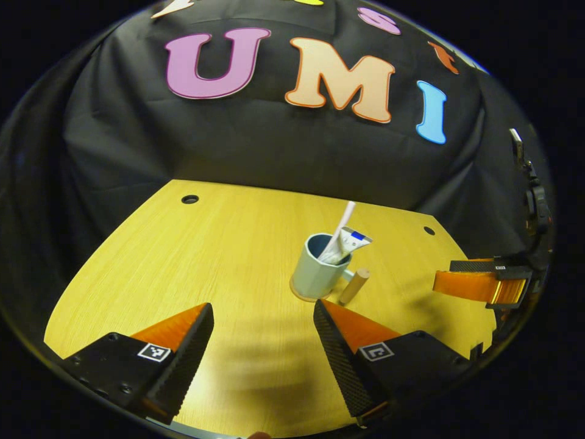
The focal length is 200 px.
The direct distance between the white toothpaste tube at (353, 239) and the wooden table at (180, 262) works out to 12.5 inches.
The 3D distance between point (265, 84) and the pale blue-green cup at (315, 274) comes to 21.6 inches.
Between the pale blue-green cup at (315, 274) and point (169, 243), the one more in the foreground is the pale blue-green cup at (315, 274).
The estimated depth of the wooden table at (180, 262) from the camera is 13.0 inches.
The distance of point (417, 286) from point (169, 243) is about 23.4 inches.
